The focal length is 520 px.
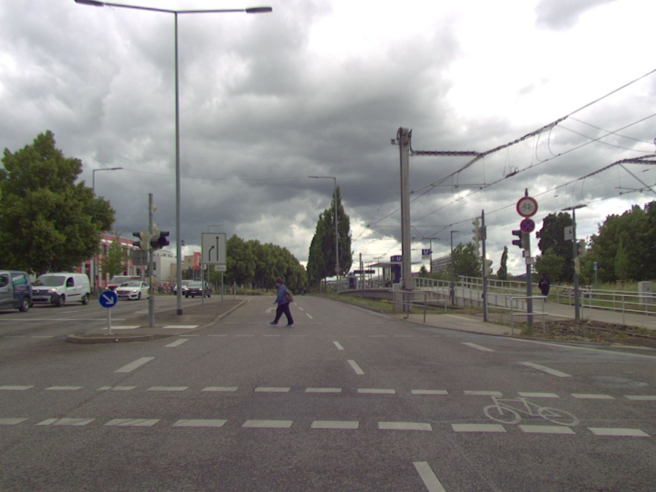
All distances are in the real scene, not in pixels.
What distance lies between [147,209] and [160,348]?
623cm

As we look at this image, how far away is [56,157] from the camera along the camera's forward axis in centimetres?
4155

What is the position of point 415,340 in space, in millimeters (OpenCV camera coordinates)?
(2202, 2296, 12951)

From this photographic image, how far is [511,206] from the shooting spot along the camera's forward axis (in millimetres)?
14752

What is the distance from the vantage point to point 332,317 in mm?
20896

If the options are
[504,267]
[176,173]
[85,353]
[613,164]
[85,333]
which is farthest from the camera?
[504,267]

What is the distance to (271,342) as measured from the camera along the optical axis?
12.3 metres

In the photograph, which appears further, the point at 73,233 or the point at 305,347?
the point at 73,233

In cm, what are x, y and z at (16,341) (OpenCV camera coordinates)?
(-756, 226, 1317)

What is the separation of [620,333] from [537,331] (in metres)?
2.45

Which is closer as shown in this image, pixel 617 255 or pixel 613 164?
pixel 613 164

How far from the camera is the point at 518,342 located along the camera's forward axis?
12581 millimetres

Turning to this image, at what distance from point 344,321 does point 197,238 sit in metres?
11.4

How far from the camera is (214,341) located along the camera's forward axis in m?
12.6

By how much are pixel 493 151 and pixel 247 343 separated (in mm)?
14844

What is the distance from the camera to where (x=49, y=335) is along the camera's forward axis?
14390mm

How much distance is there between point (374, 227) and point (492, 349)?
41513 mm

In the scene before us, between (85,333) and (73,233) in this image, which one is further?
(73,233)

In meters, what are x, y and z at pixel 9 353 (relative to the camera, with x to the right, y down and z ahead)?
(-6.31, 2.07, 10.76)

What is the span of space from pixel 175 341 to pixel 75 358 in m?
2.97

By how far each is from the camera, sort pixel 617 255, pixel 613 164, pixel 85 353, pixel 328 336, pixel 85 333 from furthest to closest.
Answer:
pixel 617 255, pixel 613 164, pixel 85 333, pixel 328 336, pixel 85 353

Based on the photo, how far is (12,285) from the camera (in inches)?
909

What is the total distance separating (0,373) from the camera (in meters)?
8.40
